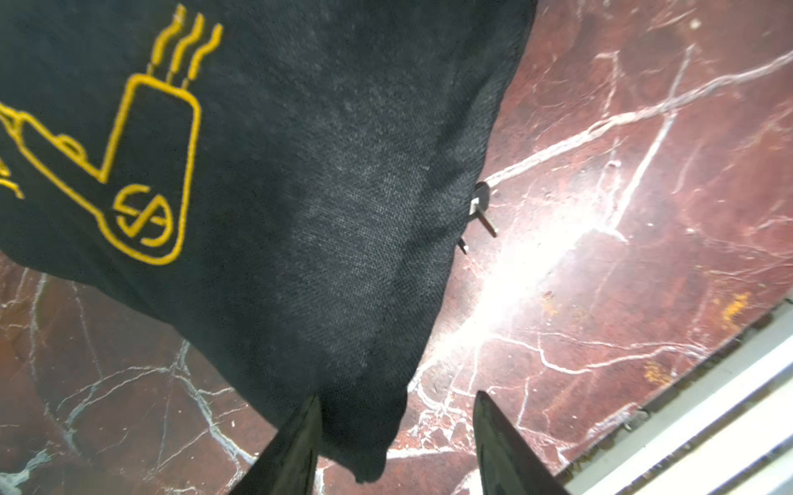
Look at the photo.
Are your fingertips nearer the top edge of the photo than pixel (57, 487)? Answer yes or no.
Yes.
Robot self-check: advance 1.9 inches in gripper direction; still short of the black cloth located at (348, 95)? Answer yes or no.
No.
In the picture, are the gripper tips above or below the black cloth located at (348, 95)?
Below.
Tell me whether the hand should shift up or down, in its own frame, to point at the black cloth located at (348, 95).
Up.
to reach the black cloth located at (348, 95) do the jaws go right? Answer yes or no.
No.
